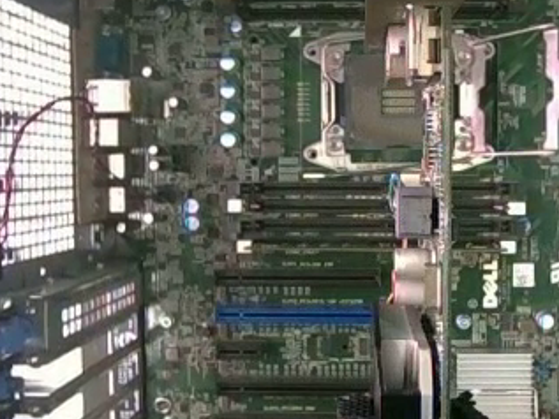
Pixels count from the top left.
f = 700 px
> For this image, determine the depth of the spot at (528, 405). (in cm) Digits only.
36.5
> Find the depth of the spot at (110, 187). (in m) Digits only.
0.385
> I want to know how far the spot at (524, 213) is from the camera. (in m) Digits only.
0.357
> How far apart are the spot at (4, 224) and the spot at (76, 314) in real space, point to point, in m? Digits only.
0.055
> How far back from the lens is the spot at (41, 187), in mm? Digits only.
333
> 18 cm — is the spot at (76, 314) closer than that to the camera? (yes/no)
no
